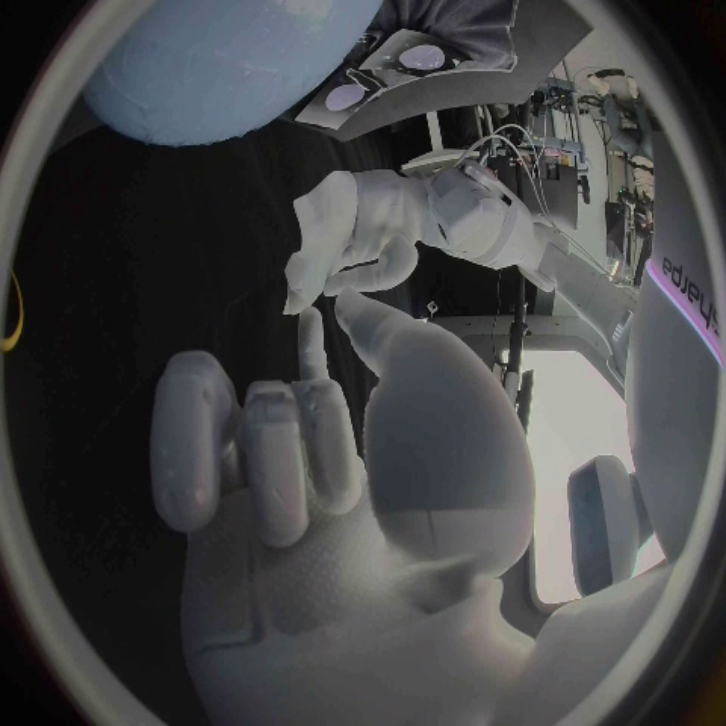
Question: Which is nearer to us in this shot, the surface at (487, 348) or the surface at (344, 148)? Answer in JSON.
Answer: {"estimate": "surface at (344, 148)"}

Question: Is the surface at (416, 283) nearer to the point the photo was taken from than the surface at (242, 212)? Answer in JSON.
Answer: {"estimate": false}

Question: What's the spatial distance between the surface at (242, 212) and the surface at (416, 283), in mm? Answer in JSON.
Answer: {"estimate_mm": 2850}

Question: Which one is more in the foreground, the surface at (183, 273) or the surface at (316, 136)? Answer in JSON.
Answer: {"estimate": "surface at (183, 273)"}

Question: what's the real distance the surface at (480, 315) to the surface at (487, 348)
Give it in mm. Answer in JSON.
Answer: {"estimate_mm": 744}

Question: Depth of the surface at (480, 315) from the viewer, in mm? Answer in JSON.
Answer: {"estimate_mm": 2743}

